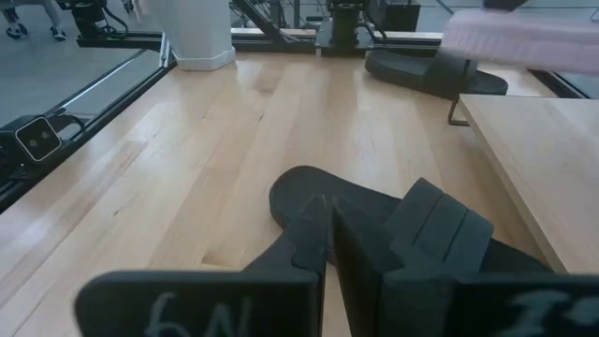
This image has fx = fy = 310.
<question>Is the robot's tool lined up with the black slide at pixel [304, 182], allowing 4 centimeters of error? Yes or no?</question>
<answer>No.</answer>
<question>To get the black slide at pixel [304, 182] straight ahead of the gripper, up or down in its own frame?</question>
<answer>Down.</answer>
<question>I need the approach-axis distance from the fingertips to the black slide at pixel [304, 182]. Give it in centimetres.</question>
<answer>18.6 centimeters.</answer>
